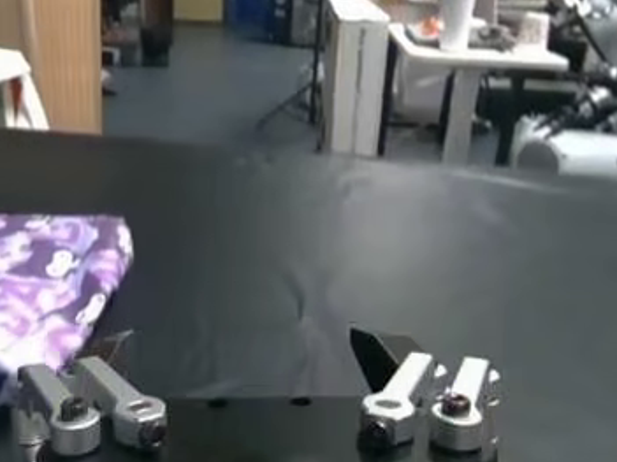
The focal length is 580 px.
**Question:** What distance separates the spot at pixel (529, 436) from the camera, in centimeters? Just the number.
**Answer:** 33.7

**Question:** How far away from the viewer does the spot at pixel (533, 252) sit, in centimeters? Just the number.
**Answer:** 55.4

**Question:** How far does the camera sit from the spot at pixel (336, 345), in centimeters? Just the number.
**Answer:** 39.4

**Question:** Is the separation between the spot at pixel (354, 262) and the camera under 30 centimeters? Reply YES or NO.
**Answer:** NO

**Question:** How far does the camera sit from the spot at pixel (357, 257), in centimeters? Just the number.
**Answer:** 51.3

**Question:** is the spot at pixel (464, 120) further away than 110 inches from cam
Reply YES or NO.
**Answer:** NO

